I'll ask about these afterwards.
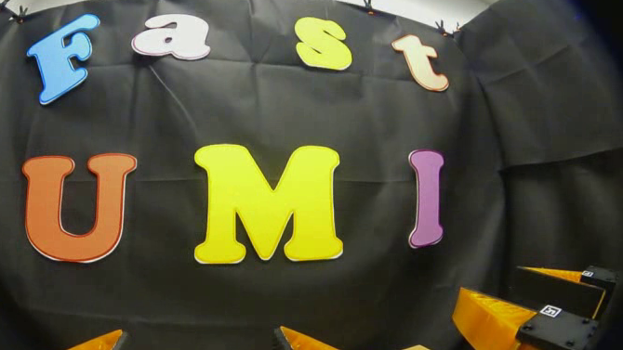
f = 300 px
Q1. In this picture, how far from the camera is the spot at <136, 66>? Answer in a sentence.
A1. I'd estimate 60.8 centimetres.

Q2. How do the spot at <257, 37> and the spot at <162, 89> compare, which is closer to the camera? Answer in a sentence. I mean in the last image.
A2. That's the spot at <162, 89>.

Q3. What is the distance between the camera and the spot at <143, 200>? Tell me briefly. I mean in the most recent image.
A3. Approximately 54.9 centimetres.

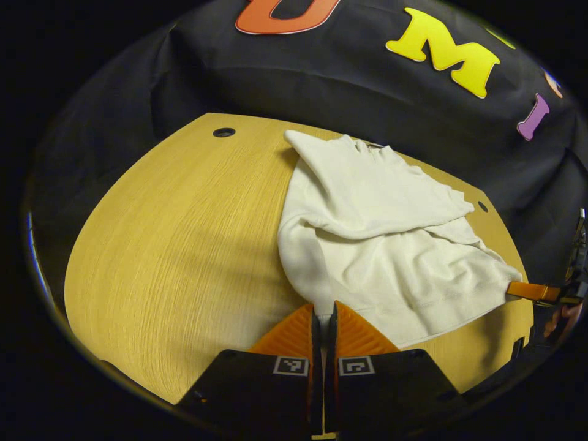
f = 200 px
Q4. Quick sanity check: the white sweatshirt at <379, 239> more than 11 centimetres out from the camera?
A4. yes

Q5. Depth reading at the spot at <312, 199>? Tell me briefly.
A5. Roughly 27.2 centimetres from the viewpoint.

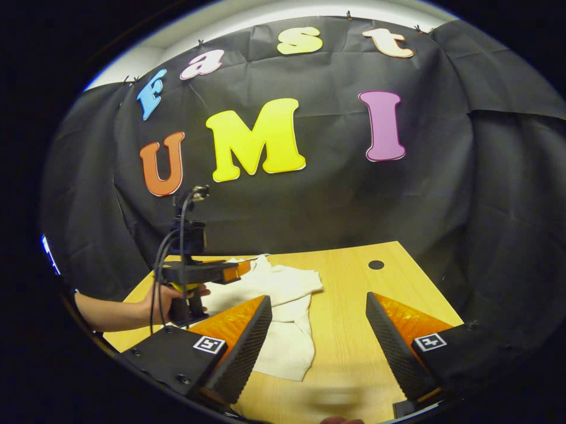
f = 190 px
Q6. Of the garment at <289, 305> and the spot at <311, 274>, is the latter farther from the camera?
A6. yes

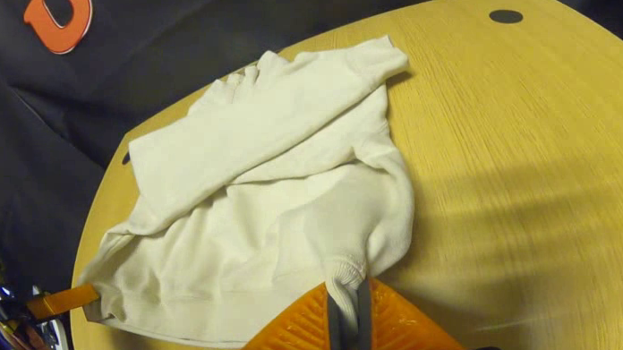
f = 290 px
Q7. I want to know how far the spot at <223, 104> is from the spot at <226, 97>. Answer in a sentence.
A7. The distance is about 2.9 centimetres.

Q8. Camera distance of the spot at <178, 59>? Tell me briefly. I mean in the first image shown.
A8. 64.5 centimetres.

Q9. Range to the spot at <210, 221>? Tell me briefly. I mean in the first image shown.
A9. Looks like 57.4 centimetres.

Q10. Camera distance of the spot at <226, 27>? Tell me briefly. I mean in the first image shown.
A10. Around 71.1 centimetres.

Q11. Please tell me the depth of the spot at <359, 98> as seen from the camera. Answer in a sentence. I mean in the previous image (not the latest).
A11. Its depth is about 53.3 centimetres.

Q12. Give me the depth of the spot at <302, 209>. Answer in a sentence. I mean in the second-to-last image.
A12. The spot at <302, 209> sits about 70.4 centimetres away.

